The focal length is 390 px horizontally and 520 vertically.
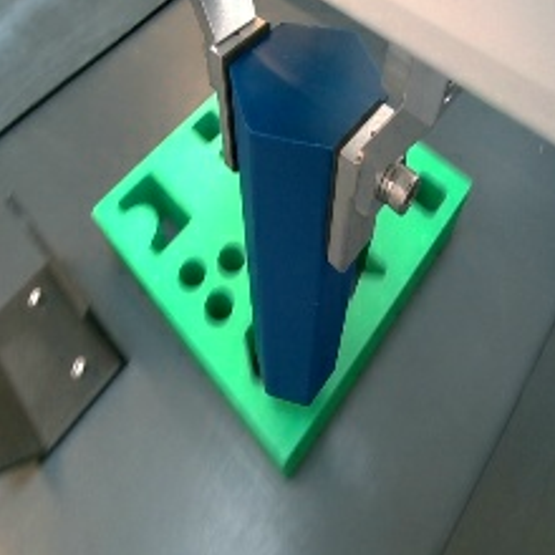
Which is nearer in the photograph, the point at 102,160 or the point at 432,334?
the point at 432,334

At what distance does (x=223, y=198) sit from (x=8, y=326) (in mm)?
210

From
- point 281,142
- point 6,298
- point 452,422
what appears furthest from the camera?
point 6,298

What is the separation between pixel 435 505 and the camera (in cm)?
27.8

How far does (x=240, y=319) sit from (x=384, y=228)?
126 millimetres

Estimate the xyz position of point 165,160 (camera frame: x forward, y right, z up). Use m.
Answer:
(0.354, -0.101, 0.080)

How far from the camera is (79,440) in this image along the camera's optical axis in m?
0.308

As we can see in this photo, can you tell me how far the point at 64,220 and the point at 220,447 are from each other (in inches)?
9.56

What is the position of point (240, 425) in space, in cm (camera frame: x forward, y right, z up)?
(30.6, -2.8, -8.6)

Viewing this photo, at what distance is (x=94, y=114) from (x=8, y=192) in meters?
0.113

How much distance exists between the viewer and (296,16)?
1.658ft

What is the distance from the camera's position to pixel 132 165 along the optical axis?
42.0cm

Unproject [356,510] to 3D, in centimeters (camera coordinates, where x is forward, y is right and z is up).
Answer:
(27.9, 5.6, -12.4)

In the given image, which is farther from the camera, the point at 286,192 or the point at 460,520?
the point at 460,520

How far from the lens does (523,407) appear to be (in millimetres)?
289

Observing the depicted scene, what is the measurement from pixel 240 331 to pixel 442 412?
0.532ft

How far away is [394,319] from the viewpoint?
327 millimetres

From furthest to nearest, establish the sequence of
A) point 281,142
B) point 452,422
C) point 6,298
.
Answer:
point 6,298 → point 452,422 → point 281,142

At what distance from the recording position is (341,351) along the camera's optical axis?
278mm

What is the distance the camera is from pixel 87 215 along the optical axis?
396 mm

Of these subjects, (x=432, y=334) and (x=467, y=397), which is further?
(x=432, y=334)

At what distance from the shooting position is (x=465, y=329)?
1.078ft

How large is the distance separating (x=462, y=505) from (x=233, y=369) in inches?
6.98
